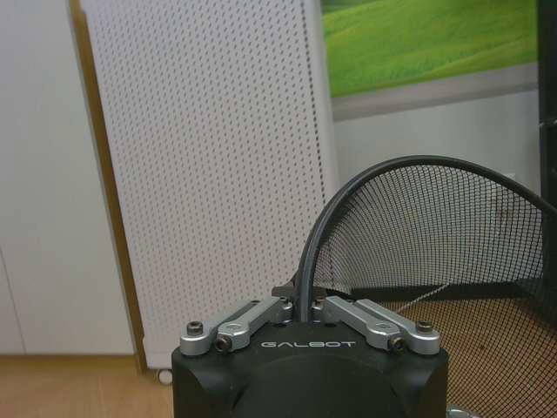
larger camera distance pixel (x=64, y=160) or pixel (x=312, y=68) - pixel (x=64, y=160)
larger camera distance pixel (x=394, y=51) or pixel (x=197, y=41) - pixel (x=394, y=51)
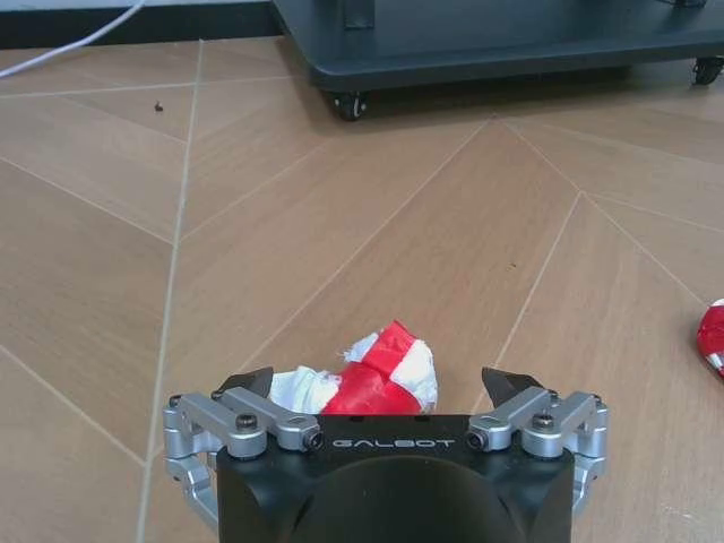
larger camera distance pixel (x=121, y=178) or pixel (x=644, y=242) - pixel (x=121, y=178)
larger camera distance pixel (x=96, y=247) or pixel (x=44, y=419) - pixel (x=96, y=247)
